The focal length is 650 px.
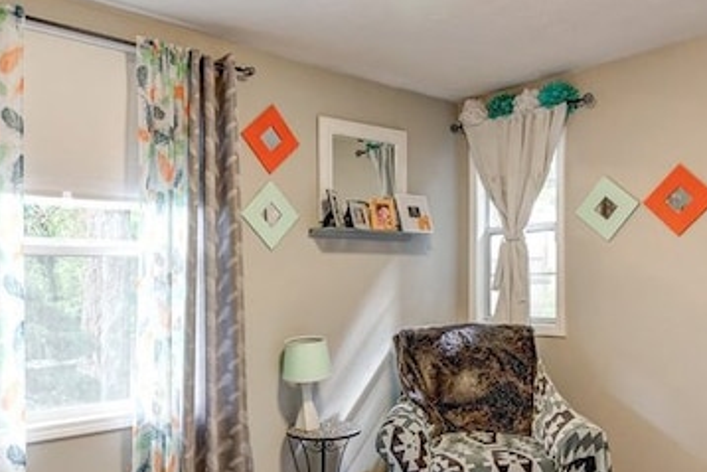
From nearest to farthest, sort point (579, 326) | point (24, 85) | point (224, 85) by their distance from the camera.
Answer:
point (24, 85)
point (224, 85)
point (579, 326)

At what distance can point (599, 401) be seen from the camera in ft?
11.7

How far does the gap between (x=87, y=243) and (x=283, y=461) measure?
4.93ft

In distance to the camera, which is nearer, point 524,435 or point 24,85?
point 24,85

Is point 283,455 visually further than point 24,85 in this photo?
Yes

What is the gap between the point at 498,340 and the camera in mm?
3606

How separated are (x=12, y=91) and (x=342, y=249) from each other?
5.97 feet

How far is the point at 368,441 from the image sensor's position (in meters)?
3.73

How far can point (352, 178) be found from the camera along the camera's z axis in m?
3.78

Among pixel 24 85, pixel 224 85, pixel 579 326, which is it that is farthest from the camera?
pixel 579 326

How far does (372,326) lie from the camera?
382cm

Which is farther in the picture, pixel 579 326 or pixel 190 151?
pixel 579 326

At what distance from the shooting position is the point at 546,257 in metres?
3.89

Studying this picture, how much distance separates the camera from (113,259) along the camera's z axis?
286cm

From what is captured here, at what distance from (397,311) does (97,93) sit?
2.07 metres

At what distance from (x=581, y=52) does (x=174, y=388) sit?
264cm

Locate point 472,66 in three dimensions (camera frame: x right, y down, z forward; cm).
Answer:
(65, -92, 371)

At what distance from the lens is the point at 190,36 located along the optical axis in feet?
10.3

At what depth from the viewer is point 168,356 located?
2.80 meters

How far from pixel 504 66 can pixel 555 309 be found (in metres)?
1.41

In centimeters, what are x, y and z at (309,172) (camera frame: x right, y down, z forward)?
(-24, -33, 356)

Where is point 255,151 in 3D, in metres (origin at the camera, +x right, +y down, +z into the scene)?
(-0.49, -0.42, 3.33)

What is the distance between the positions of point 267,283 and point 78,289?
3.09 feet
